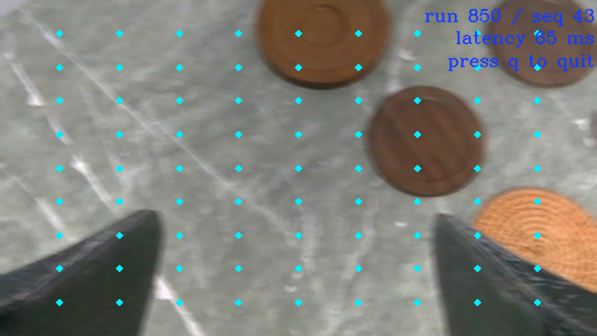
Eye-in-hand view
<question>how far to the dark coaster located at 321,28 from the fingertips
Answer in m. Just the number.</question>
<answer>0.323</answer>
